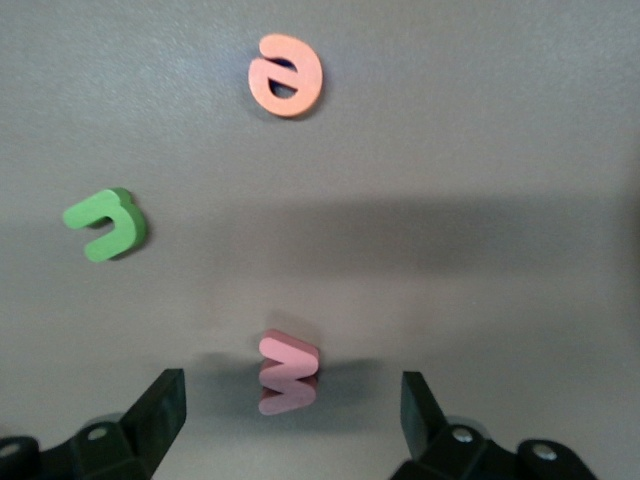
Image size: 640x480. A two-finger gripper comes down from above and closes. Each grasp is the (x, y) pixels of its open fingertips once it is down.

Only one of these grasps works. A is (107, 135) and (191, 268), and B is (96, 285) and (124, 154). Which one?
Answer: B

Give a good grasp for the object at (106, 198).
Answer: [[62, 248], [162, 197]]

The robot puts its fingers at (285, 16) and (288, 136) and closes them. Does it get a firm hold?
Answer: Yes

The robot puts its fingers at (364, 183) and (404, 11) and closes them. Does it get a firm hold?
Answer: No

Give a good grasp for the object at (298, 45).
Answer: [[231, 116], [343, 39]]

